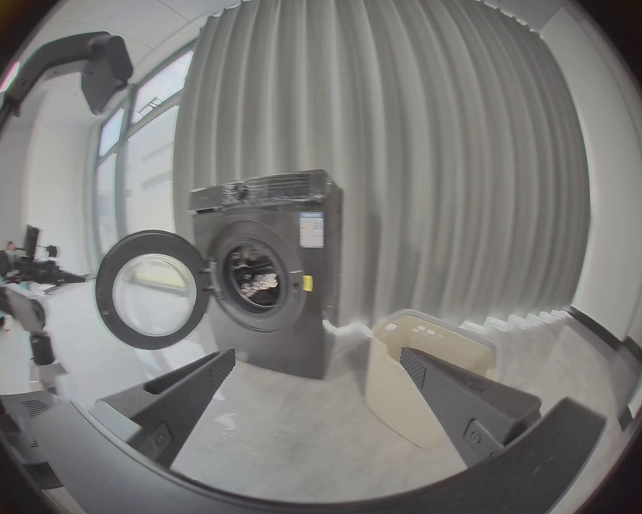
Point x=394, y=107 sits 762 mm from the camera.
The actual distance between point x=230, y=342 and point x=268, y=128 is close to 1199 mm.
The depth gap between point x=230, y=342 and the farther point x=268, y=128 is 146 mm.
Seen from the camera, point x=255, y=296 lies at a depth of 804 mm.
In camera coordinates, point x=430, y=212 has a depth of 845 mm.
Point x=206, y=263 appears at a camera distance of 677 mm.
